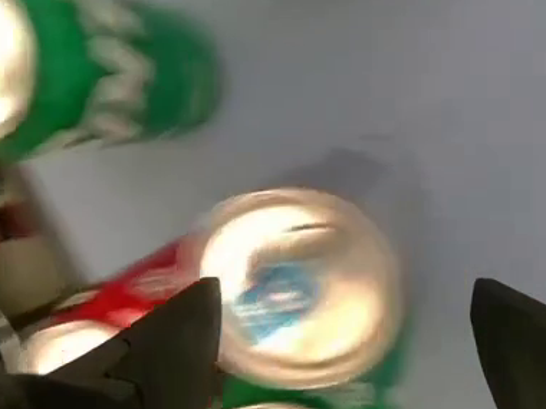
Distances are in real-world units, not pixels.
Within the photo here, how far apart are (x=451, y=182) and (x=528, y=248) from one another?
0.043m

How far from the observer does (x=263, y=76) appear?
0.230m

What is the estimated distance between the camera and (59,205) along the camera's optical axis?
0.294m

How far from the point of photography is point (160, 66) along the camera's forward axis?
186 mm

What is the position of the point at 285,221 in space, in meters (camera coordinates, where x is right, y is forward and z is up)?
(0.003, 0.112, -0.004)

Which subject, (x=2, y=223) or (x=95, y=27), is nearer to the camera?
(x=95, y=27)

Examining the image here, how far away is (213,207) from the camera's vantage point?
25.7 centimetres

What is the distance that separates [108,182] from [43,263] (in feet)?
0.221

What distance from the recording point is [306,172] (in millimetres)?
229

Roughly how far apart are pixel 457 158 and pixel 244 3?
0.403 ft

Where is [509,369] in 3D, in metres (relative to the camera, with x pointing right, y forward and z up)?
(0.045, 0.084, -0.031)

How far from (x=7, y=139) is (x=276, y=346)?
10.3cm

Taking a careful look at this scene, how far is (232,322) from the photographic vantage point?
117mm

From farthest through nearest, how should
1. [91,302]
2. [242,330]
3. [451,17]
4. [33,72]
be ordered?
[451,17] > [91,302] > [33,72] > [242,330]

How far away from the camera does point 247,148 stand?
241 millimetres

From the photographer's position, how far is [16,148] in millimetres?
152

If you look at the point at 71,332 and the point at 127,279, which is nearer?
the point at 71,332

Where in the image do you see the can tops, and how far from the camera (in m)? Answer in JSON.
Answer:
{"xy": [296, 289], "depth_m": 0.112}
